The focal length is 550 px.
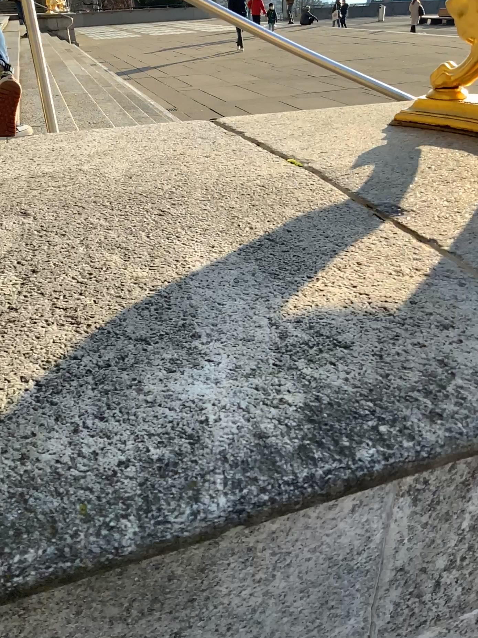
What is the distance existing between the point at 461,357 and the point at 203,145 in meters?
0.93

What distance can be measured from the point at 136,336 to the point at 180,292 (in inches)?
3.9

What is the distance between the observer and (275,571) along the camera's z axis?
672 millimetres

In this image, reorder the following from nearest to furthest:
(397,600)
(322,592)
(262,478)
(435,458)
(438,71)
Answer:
(262,478), (435,458), (322,592), (397,600), (438,71)

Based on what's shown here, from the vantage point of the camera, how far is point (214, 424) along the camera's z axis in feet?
1.58

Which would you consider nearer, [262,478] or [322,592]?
[262,478]

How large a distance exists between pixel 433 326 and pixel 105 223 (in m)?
0.52

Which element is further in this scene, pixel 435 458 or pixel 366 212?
pixel 366 212

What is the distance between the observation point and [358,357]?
557 millimetres

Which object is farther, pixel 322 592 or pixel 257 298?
pixel 322 592

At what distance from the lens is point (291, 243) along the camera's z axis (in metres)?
0.78

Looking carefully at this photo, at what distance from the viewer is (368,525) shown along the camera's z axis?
694mm

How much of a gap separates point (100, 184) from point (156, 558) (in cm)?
71

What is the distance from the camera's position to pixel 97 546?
1.28 ft

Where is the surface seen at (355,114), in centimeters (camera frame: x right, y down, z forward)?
(35, -62, 165)

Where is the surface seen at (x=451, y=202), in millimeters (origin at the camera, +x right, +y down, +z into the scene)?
(360, -197, 922)

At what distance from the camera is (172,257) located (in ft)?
2.46

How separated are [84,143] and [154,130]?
0.70ft

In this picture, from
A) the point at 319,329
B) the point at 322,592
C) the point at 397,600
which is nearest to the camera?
the point at 319,329

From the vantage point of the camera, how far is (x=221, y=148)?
1281mm

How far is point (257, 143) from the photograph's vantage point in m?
1.34

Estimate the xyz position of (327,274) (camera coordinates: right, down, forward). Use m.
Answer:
(0.11, -0.06, 0.70)

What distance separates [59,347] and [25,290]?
150 mm
